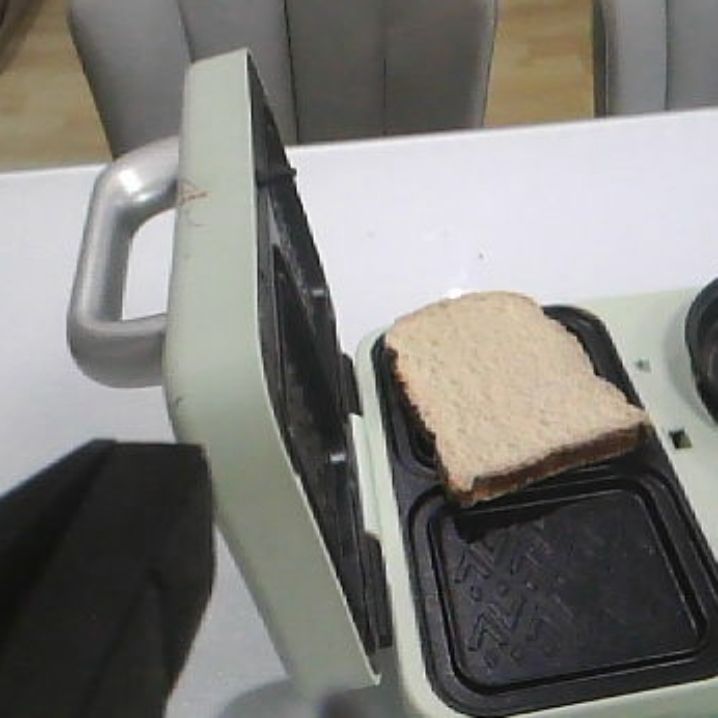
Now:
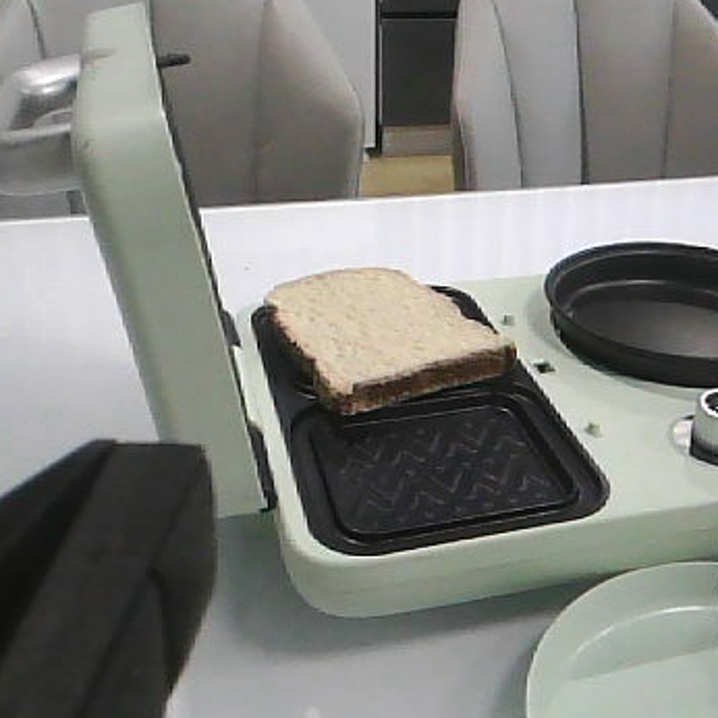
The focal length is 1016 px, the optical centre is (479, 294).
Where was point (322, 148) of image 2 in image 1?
[452, 33]
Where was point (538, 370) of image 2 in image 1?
[673, 443]
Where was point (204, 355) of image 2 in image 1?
[310, 586]
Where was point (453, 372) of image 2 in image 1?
[580, 454]
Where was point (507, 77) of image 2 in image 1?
out of view
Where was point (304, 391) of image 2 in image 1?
[424, 463]
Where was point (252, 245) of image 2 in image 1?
[376, 197]
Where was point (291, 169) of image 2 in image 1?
[420, 51]
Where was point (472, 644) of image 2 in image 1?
out of view
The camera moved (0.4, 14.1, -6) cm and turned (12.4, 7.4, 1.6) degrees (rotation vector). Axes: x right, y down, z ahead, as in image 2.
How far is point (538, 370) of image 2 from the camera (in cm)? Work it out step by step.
Match in image 1: (673, 443)
Lens distortion: small
Corrected for the turn = (673, 443) rotated by (-12.4, -7.4, -1.6) degrees = (554, 670)
Shift in y = 670 − 370 = 300 px
Pixels from centre = 670 − 294 = 376 px
Depth = (focal length × move down − pixels from centre × move ahead) ÷ shift = (1016 × 14.1 − 376 × (-6)) ÷ 300 = (14325.6 − (-2256)) ÷ 300 = 16581.6 ÷ 300 = 55.3 cm
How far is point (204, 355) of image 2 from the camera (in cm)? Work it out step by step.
Match in image 1: (310, 586)
Lens distortion: small
Corrected for the turn = (310, 586) rotated by (-12.4, -7.4, -1.6) degrees = (160, 866)
Shift in y = 866 − 355 = 511 px
Pixels from centre = 866 − 294 = 572 px
Depth = (focal length × move down − pixels from centre × move ahead) ÷ shift = (1016 × 14.1 − 572 × (-6)) ÷ 511 = (14325.6 − (-3432)) ÷ 511 = 17757.6 ÷ 511 = 34.8 cm
